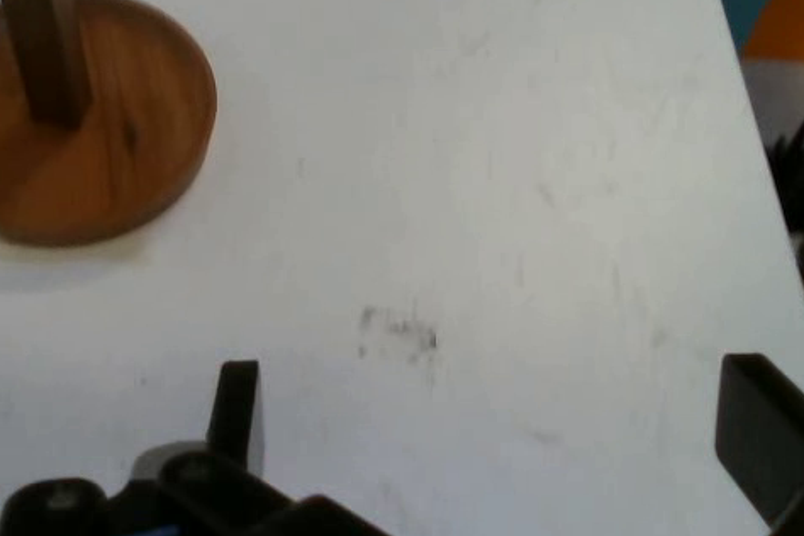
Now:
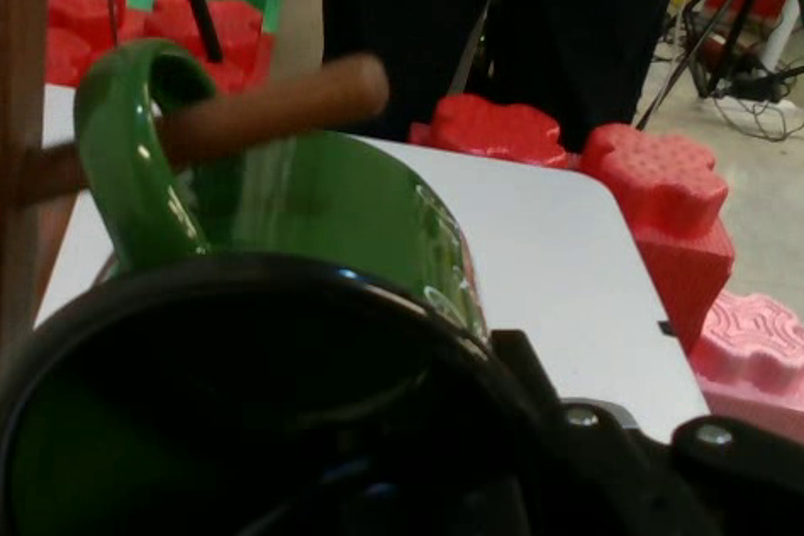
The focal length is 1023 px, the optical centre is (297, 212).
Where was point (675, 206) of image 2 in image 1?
out of view
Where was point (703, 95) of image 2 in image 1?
out of view
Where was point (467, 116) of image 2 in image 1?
out of view
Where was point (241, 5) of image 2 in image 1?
out of view
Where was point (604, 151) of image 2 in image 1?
out of view
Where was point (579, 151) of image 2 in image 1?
out of view
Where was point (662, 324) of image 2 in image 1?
out of view
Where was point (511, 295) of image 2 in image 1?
out of view
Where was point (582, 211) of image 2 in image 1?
out of view
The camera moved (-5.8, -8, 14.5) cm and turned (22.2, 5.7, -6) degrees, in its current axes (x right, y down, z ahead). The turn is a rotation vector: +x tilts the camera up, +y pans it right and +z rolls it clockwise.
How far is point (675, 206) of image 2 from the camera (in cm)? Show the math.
Match in image 1: out of view, so can't triangulate
Depth by eye ≈ 93.3 cm
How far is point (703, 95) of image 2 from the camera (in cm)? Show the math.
Match in image 1: out of view, so can't triangulate
Depth by eye ≈ 245.4 cm
